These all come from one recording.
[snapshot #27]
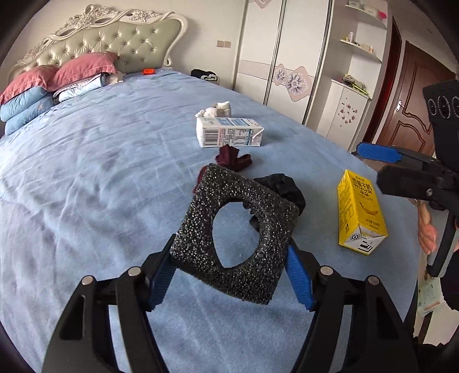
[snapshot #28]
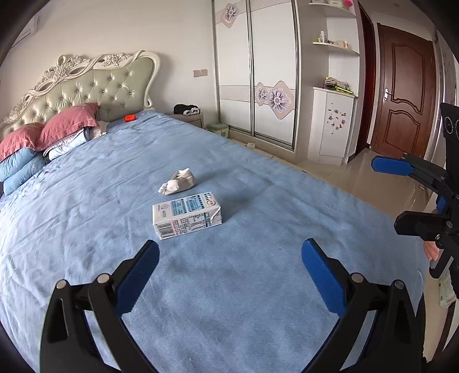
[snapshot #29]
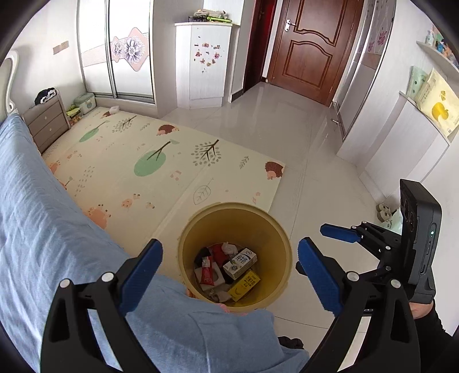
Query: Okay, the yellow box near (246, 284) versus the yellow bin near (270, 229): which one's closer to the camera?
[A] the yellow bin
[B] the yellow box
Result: [A]
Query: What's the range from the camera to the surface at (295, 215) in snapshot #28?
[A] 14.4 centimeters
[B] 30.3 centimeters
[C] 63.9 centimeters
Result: [B]
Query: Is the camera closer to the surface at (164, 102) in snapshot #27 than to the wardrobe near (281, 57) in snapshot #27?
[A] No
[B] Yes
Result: [B]
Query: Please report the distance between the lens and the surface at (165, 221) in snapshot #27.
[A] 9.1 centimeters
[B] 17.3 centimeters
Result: [B]
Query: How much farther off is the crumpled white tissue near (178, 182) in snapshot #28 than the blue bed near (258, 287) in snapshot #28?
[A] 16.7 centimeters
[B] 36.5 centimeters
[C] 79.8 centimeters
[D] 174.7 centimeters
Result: [A]
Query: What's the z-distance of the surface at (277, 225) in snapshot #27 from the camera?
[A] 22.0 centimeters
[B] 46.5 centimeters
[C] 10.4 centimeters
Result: [C]
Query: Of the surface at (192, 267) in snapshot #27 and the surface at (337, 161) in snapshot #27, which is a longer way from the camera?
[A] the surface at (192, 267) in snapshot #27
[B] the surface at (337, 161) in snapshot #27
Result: [B]
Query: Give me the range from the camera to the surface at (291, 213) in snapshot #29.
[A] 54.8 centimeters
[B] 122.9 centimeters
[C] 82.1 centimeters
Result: [C]
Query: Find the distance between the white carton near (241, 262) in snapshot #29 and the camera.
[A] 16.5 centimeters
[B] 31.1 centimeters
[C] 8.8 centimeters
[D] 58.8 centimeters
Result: [D]
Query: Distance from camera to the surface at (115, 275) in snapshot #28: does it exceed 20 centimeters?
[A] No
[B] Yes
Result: [A]
